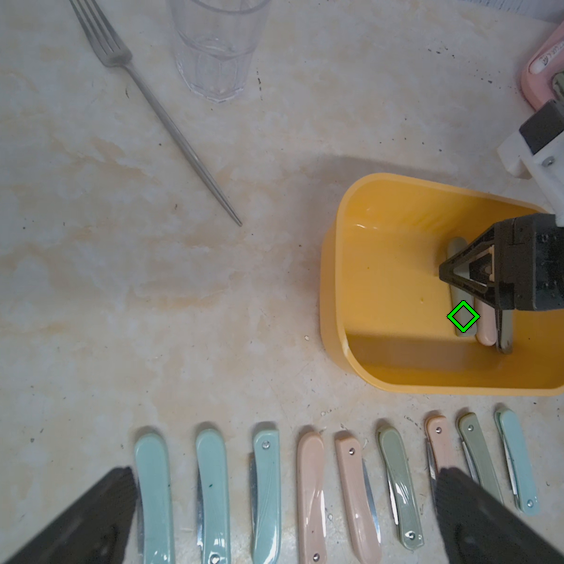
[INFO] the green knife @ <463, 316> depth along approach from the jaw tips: 0.210 meters
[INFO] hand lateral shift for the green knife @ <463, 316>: Right: 0.195 meters
